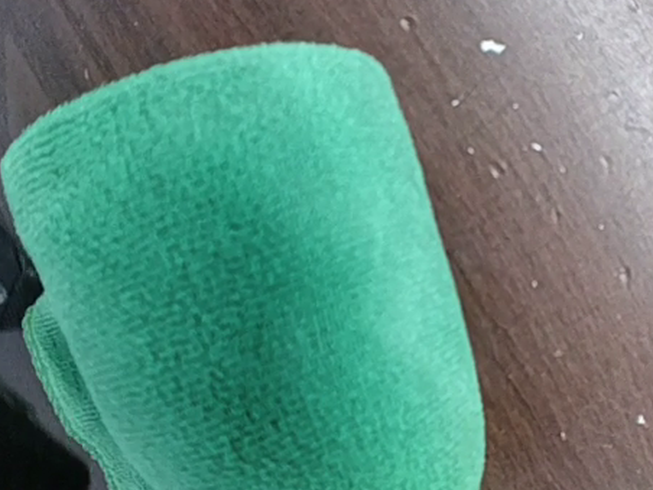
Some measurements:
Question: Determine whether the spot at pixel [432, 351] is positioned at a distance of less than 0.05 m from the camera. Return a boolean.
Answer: false

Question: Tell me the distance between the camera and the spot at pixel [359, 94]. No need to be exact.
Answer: 0.07 m

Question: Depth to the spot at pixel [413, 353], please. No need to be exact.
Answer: 0.07 m

